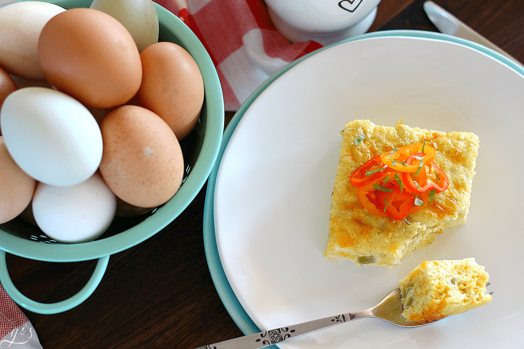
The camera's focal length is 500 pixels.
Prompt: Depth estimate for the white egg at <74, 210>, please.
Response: That's 10.9 inches.

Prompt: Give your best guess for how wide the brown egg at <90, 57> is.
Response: Just about 1.9 inches.

